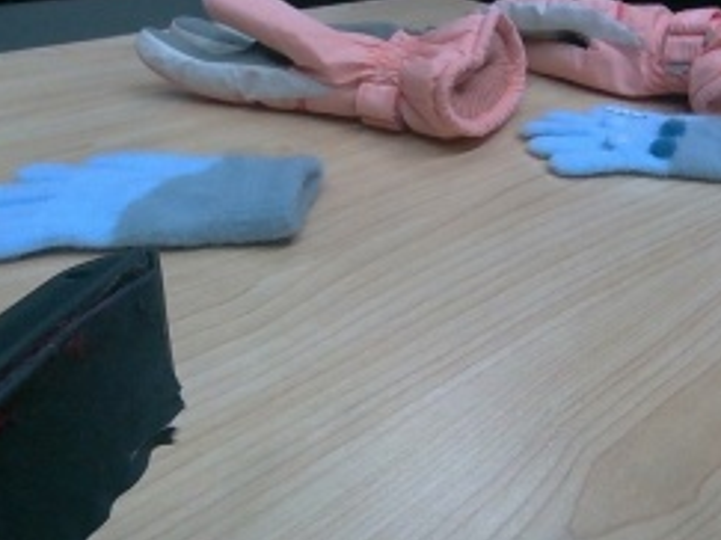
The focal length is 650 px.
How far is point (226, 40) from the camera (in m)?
0.359
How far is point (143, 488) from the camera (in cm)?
15.1
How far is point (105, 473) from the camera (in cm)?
7.5
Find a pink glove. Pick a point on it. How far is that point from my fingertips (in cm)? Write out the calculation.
Where the fingertips would meet: pixel (479, 295), depth ~ 11.4 cm
Pink glove: pixel (645, 51), depth ~ 37.3 cm
Ahead = object depth - fingertip depth = 37.3 - 11.4 = 25.9 cm
Right of the fingertips ~ 11.9 cm
Down from the fingertips ~ -12.4 cm
Straight-line distance = sqrt(ahead**2 + right**2 + down**2) = sqrt(25.9**2 + 11.9**2 + (-12.4)**2) = 31.1 cm
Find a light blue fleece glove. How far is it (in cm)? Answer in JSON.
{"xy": [609, 140], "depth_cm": 31.3}
